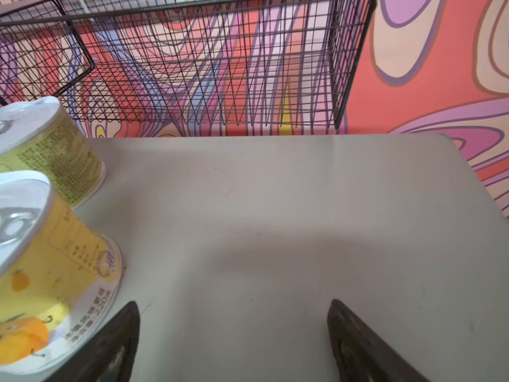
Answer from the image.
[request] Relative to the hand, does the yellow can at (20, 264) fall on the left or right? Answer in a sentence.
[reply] The yellow can at (20, 264) is positioned to the gripper's left.
